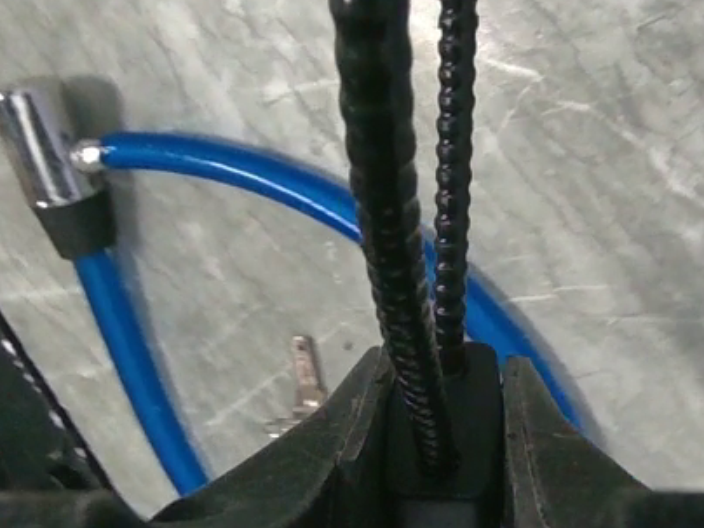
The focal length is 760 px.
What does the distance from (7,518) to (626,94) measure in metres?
0.166

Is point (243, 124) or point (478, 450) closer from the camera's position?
point (478, 450)

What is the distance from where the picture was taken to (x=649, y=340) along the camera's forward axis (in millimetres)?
188

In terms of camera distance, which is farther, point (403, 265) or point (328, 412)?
point (328, 412)

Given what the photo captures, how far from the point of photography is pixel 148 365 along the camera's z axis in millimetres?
305

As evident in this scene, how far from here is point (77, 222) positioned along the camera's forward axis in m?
0.277

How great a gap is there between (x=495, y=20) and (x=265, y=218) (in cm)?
10.2

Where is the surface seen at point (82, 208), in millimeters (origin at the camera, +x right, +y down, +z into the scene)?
(-90, -19, 276)

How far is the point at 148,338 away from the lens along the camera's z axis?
30.5 centimetres

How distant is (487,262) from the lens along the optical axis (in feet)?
0.687

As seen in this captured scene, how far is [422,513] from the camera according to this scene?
10.7 centimetres

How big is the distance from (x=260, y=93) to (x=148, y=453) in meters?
0.170

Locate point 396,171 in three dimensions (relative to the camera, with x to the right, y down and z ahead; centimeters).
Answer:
(0.4, -0.8, 6.7)

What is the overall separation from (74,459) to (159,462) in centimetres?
7.2

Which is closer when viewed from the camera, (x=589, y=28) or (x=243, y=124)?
(x=589, y=28)

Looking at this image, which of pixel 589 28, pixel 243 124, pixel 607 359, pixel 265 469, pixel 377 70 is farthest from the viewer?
pixel 243 124

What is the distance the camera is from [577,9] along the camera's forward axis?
17.4 cm

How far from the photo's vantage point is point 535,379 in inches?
4.76

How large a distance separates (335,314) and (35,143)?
0.371 feet

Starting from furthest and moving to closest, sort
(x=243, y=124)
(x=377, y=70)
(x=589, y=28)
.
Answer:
(x=243, y=124), (x=589, y=28), (x=377, y=70)

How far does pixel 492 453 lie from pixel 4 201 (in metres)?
0.275

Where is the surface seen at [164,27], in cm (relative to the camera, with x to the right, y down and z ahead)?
(-5.7, -7.4, 25.0)

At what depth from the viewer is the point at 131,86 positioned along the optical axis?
0.877 feet
